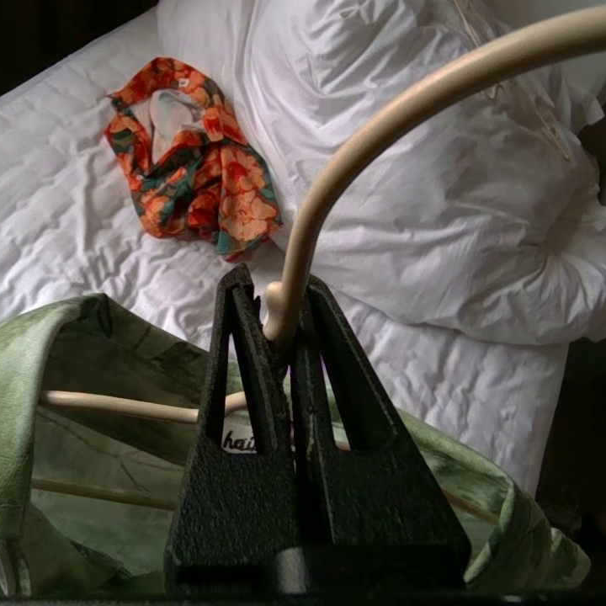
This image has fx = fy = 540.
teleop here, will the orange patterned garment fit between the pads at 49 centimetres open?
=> yes
